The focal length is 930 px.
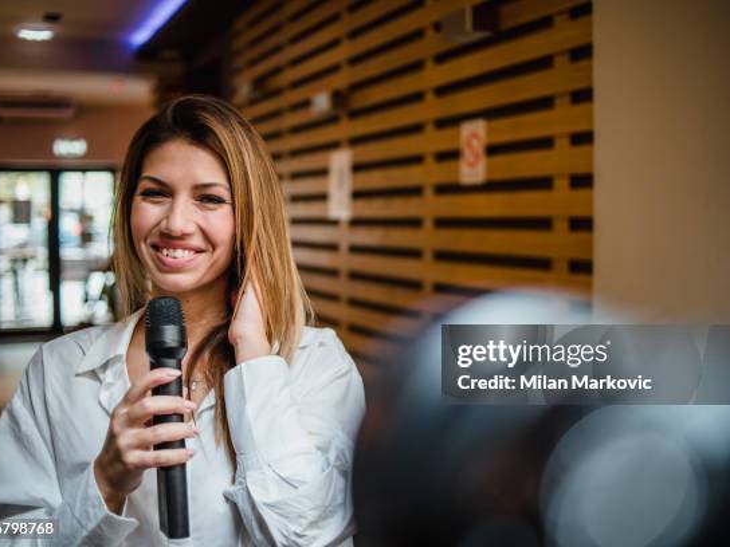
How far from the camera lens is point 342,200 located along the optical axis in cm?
419

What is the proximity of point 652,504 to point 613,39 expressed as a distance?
133 cm

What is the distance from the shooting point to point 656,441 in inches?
49.4

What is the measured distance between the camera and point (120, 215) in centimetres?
127

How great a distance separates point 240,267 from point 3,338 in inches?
171

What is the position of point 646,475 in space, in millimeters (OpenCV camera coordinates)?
(367, 264, 1208)

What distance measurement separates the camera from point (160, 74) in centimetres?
603

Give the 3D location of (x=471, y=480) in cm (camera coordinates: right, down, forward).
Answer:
(14, 26, 118)

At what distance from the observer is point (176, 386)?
0.97m

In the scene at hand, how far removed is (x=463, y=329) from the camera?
1.38 meters

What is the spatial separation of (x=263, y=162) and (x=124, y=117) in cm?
948

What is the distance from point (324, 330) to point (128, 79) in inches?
245

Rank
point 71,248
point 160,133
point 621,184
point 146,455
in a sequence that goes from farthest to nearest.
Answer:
point 71,248
point 621,184
point 160,133
point 146,455

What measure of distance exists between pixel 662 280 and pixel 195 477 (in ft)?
4.04

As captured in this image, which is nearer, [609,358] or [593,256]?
[609,358]

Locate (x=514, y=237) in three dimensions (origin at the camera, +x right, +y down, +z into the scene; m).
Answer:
(0.44, -0.11, 2.75)

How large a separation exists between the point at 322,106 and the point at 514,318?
1.65 m

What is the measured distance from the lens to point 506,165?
9.19ft

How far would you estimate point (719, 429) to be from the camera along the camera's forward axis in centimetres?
134

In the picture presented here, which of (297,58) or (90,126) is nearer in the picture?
(297,58)

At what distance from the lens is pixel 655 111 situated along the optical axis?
2041 millimetres

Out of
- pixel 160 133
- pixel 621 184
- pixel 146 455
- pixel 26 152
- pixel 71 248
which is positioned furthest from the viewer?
pixel 26 152

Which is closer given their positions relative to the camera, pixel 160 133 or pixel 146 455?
pixel 146 455
